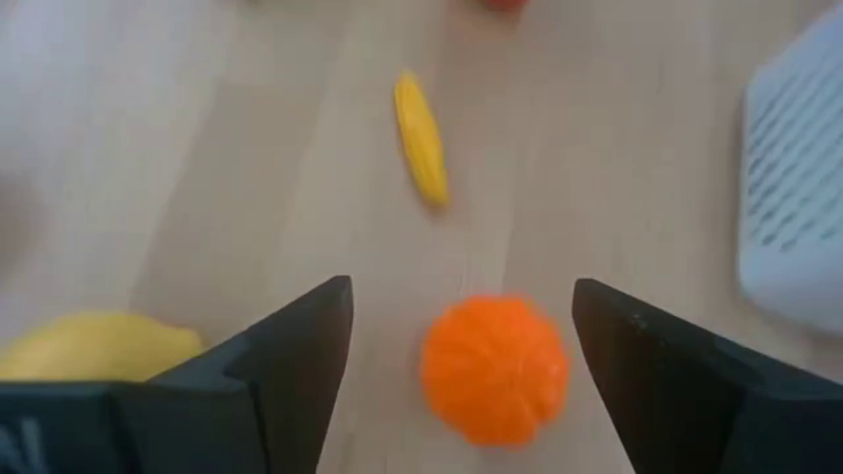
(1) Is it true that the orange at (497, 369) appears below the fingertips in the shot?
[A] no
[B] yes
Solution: B
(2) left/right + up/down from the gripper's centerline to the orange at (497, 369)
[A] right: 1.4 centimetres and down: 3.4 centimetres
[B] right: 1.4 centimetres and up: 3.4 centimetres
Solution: A
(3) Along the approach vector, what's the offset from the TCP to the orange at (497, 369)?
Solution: 1.8 centimetres
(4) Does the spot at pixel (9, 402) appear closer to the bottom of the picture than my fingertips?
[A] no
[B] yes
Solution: B
